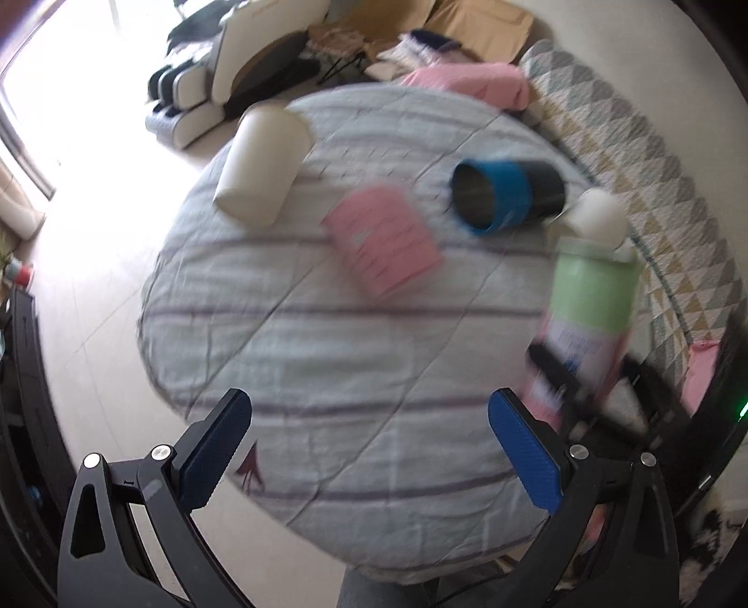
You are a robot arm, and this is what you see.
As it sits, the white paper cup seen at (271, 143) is 68 mm tall.
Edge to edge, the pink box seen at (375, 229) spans 56 mm.
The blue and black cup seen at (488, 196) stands 58 mm high.
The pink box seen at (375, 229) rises 55 mm from the work surface.
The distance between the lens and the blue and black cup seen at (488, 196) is 214 mm.
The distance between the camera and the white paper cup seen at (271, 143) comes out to 184 mm.
